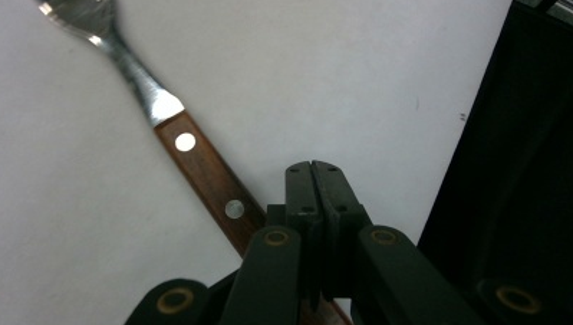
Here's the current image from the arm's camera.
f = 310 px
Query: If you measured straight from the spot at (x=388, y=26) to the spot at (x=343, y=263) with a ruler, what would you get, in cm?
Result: 10.1cm
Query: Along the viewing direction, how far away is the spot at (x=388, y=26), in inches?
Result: 5.0in
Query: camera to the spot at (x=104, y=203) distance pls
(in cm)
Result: 10.4cm
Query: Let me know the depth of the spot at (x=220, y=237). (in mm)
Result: 106mm
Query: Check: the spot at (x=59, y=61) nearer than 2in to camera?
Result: no
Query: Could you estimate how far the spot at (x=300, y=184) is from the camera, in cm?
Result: 8.5cm
